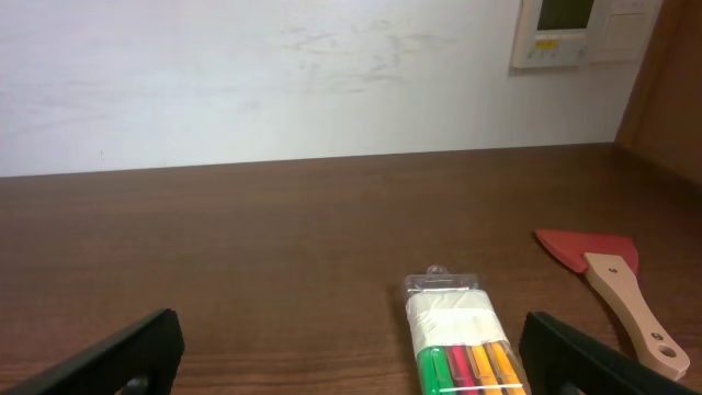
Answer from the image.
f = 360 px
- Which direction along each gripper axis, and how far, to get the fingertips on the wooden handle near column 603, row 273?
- In the end effector's own frame, reaching the wooden handle near column 603, row 273 takes a move of 0.239 m right, 0.133 m down and 0.201 m forward.
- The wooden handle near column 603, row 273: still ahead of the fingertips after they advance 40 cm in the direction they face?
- No.
